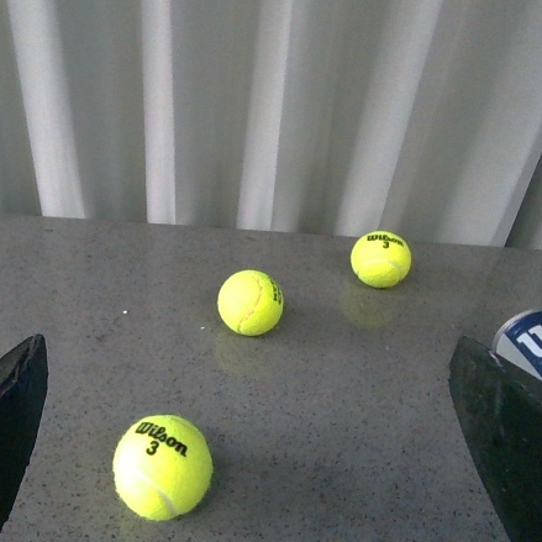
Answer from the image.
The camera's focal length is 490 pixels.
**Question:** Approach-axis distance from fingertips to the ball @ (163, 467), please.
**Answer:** ~12.6 centimetres

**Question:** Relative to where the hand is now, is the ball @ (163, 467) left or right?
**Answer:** Left

